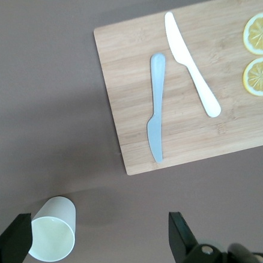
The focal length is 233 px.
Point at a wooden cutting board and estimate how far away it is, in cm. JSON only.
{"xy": [204, 137], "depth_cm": 38.6}
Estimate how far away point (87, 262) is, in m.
0.45
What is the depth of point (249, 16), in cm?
35.1
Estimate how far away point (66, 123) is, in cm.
38.6
